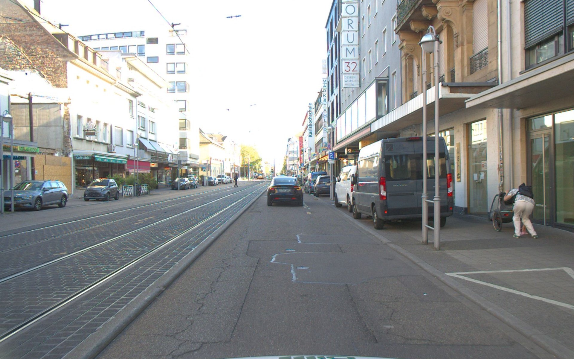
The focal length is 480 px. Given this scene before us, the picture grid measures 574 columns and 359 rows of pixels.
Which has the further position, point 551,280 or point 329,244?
point 329,244

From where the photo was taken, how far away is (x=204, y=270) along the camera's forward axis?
7.77 m

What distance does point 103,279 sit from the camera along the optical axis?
6.84m

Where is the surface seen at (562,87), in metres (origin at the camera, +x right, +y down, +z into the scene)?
(5.80, -1.83, 10.36)

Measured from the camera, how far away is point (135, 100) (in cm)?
5463

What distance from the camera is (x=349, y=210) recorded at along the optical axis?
20474mm

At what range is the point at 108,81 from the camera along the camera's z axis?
45707mm

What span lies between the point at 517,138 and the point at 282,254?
815 centimetres

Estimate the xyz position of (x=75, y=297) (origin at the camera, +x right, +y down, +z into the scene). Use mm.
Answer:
(-2642, 1407, 5908)

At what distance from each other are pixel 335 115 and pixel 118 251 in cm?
4732

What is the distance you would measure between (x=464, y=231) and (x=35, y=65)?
36.3m

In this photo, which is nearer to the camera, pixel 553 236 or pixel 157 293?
pixel 157 293

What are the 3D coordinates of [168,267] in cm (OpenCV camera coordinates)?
(-195, 137, 761)

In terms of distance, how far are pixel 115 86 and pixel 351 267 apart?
45.3 meters

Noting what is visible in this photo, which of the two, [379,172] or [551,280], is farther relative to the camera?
[379,172]

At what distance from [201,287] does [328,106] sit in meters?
58.6

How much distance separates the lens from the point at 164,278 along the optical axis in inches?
268

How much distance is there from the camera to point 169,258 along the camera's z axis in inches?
331

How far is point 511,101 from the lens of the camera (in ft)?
40.5

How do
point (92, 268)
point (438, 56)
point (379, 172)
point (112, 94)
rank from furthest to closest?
1. point (112, 94)
2. point (379, 172)
3. point (438, 56)
4. point (92, 268)

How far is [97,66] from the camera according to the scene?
4496 cm

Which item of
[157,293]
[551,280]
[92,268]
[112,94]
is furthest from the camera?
[112,94]

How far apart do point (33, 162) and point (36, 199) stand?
9.02 meters
